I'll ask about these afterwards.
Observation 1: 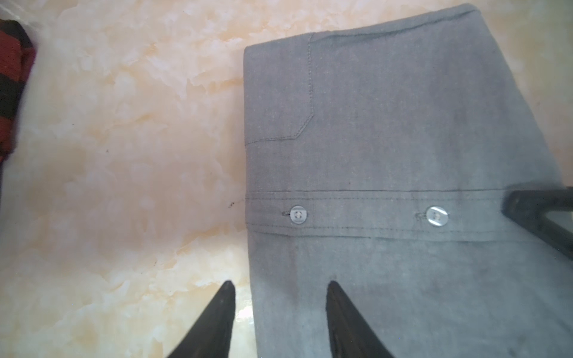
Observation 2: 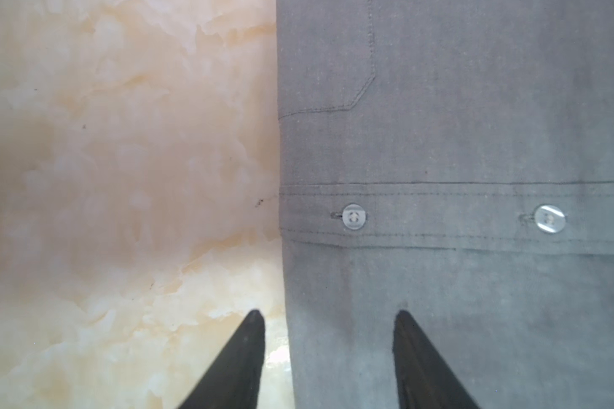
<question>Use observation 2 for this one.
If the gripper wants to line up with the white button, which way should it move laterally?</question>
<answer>right</answer>
